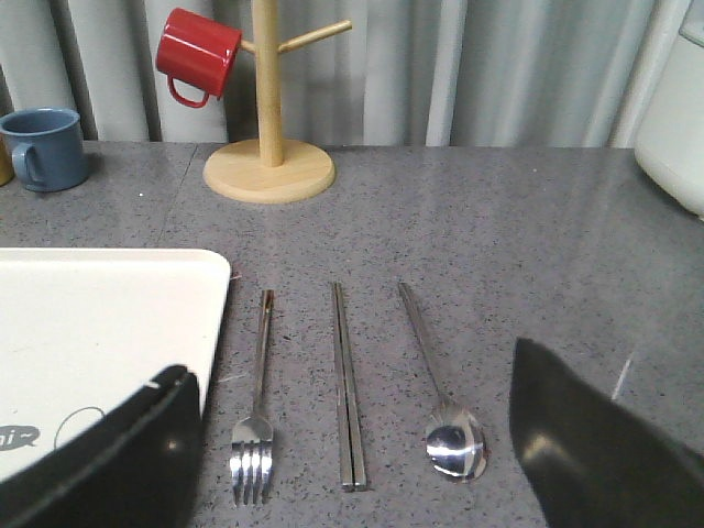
* **gripper aim correction toward the fork at column 253, row 433:** 6.1 centimetres to the left, then 14.6 centimetres down
* **side shift to align with the spoon at column 455, row 444:** 6.1 centimetres to the right
* **gripper advance to level with the spoon at column 455, row 444:** 17.2 centimetres
* **the fork at column 253, row 433 forward separation from fingertips along the approach axis:** 16.8 centimetres
